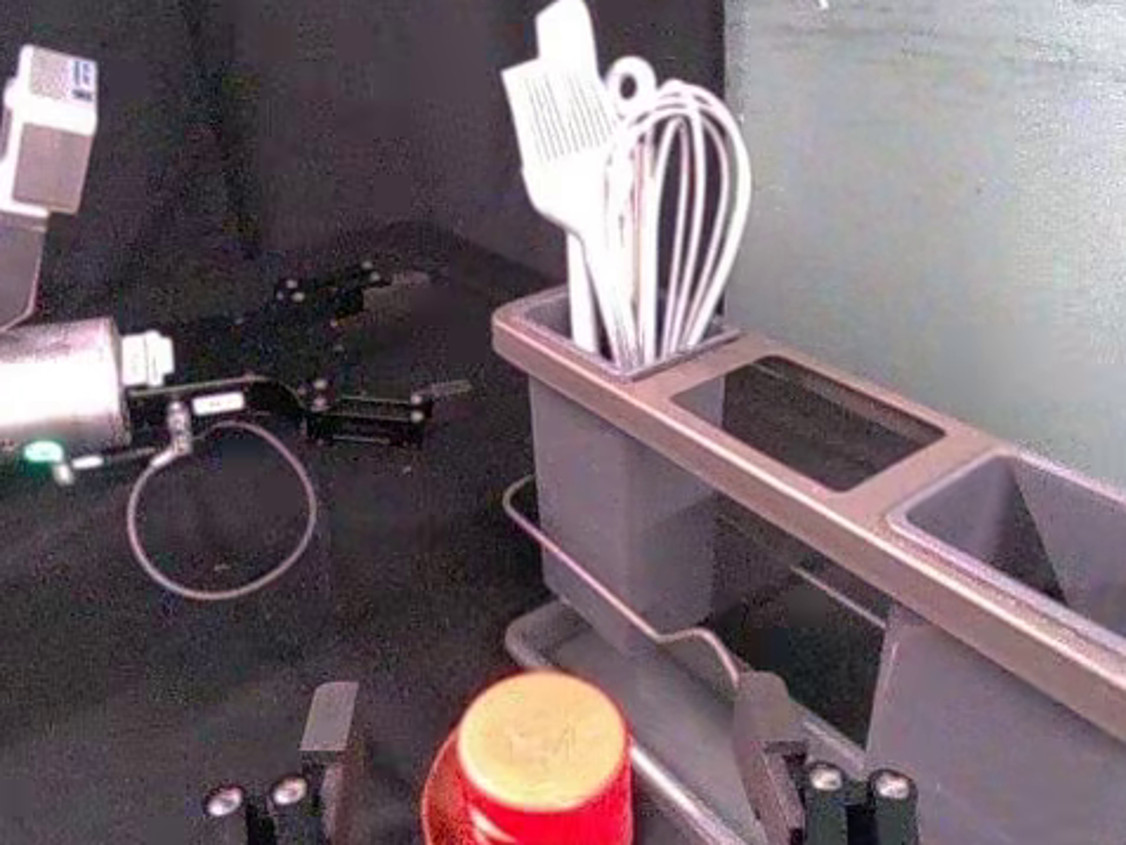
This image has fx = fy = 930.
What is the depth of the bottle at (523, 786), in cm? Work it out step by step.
True span ≈ 2.8 cm
Opposite edges: (460, 790), (630, 780)
Apparent span = √((630 − 460)² + (790 − 780)²) = 170 px
Distance = focal length × true span ÷ apparent span = 930 × 2.8 ÷ 170 = 15.3 cm
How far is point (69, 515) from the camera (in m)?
0.52
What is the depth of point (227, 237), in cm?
87.0
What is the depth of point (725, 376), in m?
0.28
